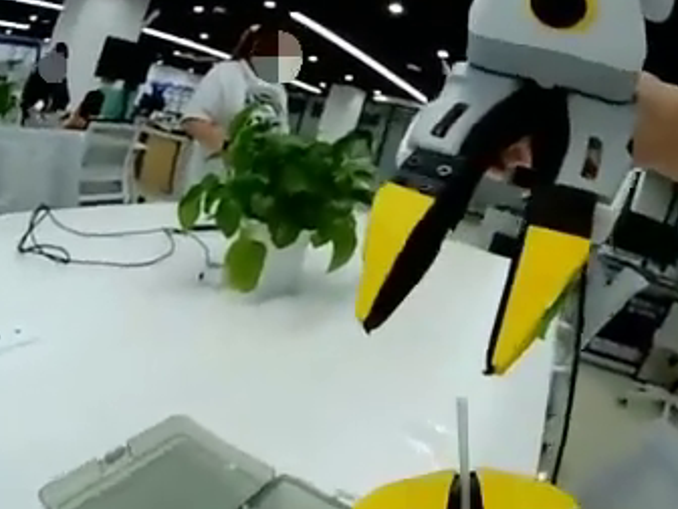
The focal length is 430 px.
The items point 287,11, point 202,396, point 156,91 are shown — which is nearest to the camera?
point 202,396

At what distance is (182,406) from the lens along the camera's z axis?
40.4cm

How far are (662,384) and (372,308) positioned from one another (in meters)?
3.222

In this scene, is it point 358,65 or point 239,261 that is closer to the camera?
point 239,261

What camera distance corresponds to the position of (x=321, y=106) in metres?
5.417

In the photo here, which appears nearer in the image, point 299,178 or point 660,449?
point 660,449

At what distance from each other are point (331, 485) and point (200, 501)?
0.126 m

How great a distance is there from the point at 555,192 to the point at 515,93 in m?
0.061

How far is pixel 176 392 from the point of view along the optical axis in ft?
1.389

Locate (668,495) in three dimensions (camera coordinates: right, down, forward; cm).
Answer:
(21.3, 16.8, 19.0)

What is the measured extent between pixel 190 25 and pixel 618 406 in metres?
6.349

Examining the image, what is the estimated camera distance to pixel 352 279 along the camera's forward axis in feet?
3.140

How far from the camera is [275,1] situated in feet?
14.767

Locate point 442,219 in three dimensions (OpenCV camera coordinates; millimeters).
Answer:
(36, -13, 146)

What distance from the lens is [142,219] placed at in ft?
3.410

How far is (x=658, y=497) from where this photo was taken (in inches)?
7.72

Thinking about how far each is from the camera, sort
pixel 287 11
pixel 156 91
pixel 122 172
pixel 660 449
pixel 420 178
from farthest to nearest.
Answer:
pixel 156 91 → pixel 287 11 → pixel 122 172 → pixel 660 449 → pixel 420 178

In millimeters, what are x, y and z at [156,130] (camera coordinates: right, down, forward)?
(-2098, -1349, 4296)

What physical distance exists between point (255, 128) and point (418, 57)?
4.821 meters

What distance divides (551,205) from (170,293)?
2.125ft

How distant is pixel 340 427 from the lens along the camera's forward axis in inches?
16.83

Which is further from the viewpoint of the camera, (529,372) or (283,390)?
(529,372)

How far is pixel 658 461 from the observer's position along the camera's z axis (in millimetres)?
218
